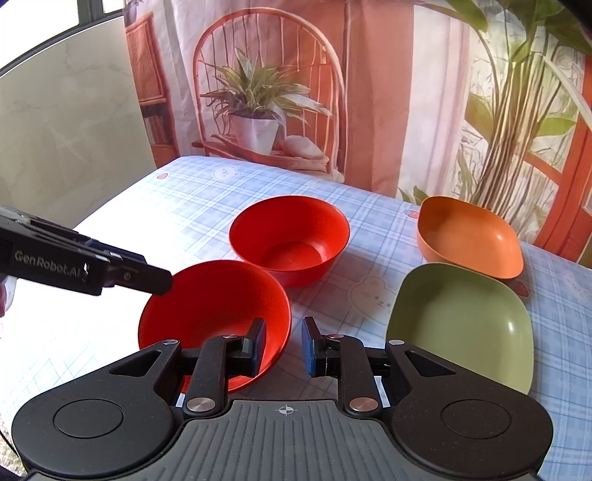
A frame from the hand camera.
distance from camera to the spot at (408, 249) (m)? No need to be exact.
That's 0.31 metres.
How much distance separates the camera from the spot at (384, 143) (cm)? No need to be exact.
Its depth is about 44 centimetres.
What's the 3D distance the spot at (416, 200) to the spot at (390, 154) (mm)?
It comes to 100 millimetres.
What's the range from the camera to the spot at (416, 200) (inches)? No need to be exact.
About 18 inches from the camera.
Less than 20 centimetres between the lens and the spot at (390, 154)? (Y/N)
N
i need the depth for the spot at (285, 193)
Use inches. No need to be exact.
Approximately 16 inches.
